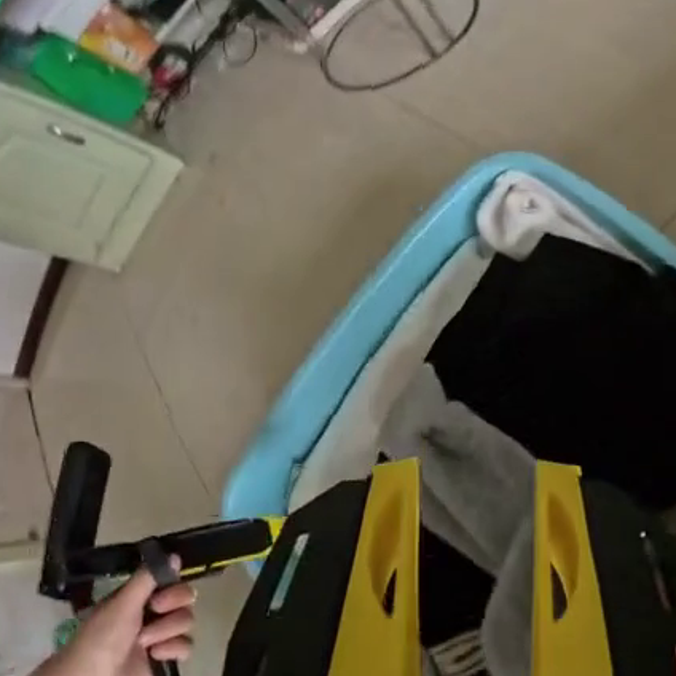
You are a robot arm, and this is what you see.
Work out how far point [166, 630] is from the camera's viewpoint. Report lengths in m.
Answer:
0.248
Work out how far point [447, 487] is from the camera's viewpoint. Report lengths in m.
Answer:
0.280
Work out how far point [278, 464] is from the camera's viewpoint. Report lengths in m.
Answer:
0.454
